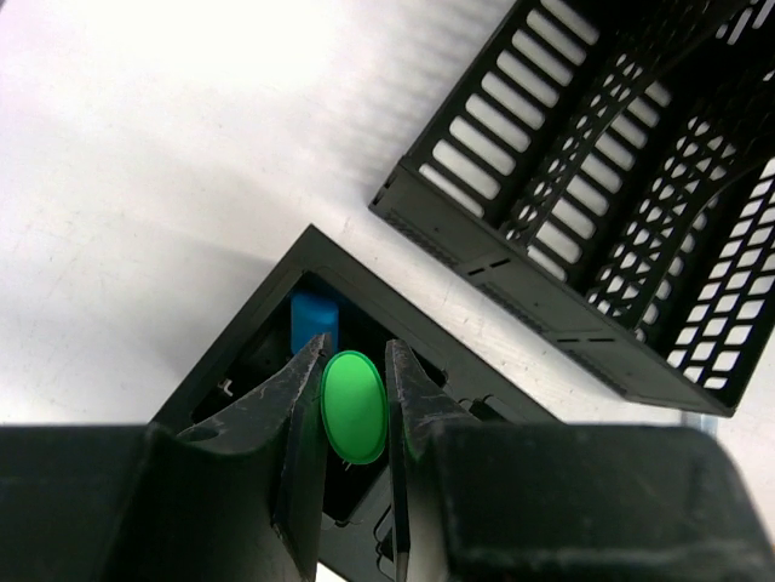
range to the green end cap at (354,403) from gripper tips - 34 millimeters
